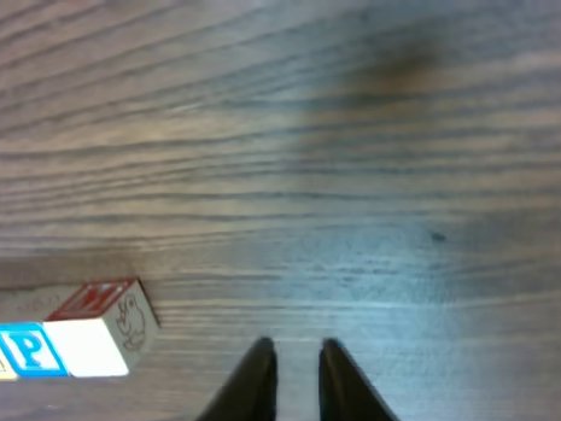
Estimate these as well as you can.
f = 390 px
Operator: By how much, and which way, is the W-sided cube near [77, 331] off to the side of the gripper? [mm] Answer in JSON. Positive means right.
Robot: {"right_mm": -91}
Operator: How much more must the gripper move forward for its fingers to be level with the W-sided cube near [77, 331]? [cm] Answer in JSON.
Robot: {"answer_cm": 5.5}
